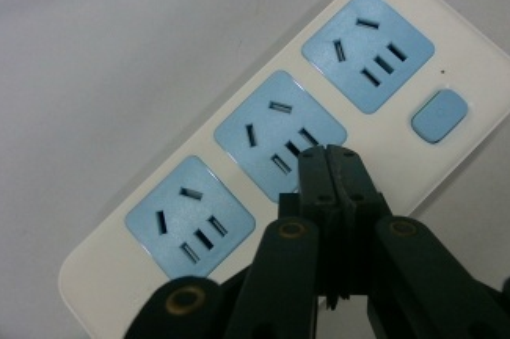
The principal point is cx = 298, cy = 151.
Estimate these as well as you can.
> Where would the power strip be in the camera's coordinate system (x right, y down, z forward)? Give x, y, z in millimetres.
(31, -23, 116)
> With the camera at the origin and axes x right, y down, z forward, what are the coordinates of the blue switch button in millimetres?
(48, -12, 112)
